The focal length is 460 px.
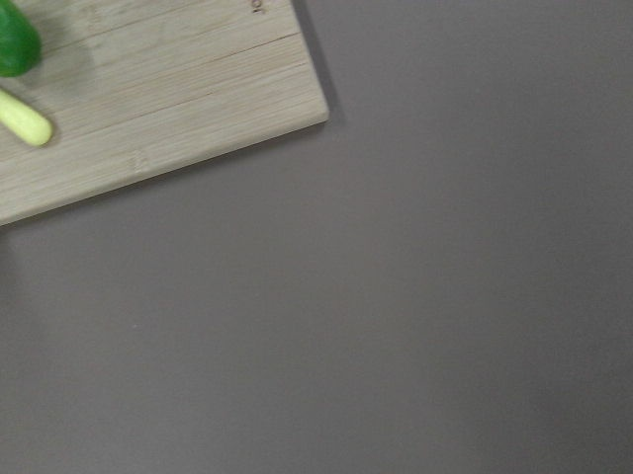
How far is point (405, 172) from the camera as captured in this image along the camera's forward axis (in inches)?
13.79

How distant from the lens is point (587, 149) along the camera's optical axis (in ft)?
1.150

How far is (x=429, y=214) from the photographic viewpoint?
1.152ft

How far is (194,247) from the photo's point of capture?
13.82 inches

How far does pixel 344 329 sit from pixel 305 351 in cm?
3.5

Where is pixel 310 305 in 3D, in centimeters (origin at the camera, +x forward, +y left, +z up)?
(35.2, 0.5, -5.1)

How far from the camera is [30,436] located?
353 mm

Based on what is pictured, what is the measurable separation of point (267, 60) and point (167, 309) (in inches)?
7.90

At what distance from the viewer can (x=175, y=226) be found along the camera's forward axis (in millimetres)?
351

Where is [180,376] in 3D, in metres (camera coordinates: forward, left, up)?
(0.353, 0.105, -0.105)

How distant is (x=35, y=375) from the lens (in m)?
0.353

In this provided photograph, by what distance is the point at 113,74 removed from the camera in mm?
335

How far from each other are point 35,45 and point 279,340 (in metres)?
0.269

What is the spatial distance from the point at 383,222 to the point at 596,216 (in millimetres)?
164

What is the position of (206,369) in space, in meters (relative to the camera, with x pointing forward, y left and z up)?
(0.353, 0.085, -0.100)

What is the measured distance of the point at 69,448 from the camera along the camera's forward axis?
13.92 inches

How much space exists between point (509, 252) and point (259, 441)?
24.1 centimetres

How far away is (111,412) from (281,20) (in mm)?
322
